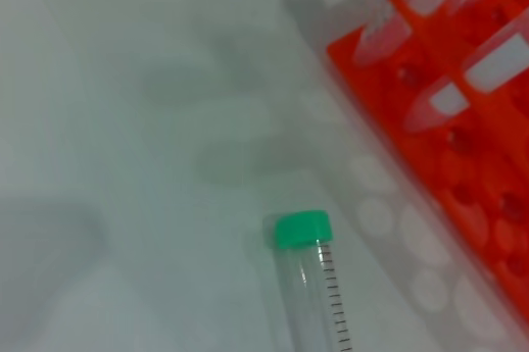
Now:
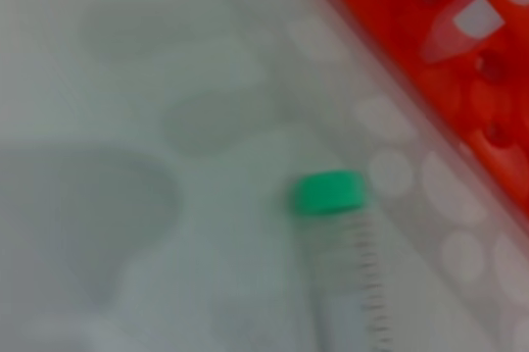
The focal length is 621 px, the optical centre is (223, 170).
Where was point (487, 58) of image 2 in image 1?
[456, 133]
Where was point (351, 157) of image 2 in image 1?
[344, 202]
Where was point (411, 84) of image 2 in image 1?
[394, 148]
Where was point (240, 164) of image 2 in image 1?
[255, 199]
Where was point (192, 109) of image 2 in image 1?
[220, 152]
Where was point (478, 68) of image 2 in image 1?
[449, 140]
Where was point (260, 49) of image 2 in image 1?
[276, 109]
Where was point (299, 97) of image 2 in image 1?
[305, 150]
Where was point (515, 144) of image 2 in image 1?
[476, 203]
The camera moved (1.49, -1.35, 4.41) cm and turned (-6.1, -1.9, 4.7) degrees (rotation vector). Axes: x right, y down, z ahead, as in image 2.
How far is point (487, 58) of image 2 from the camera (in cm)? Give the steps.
Match in image 1: (456, 133)
Lens distortion: small
Corrected for the turn = (456, 133) rotated by (6.1, 1.9, -4.7) degrees = (477, 45)
Parallax in y = 45 - 58 = -13 px
Pixels from centre = 45 - 170 = -125 px
Depth = (focal length * move down - pixels from centre * move ahead) / parallax = (621 * (-1.35) - (-125) * 4.41) / (-13) = (-838.35 - (-551.25)) / (-13) = -287.1 / (-13) = 22.1 cm
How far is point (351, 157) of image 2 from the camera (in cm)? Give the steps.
Match in image 1: (344, 202)
Lens distortion: small
Corrected for the turn = (344, 202) rotated by (6.1, 1.9, -4.7) degrees = (365, 125)
Parallax in y = 125 - 157 = -32 px
Pixels from centre = 125 - 170 = -45 px
Depth = (focal length * move down - pixels from centre * move ahead) / parallax = (621 * (-1.35) - (-45) * 4.41) / (-32) = (-838.35 - (-198.45)) / (-32) = -639.9 / (-32) = 20.0 cm
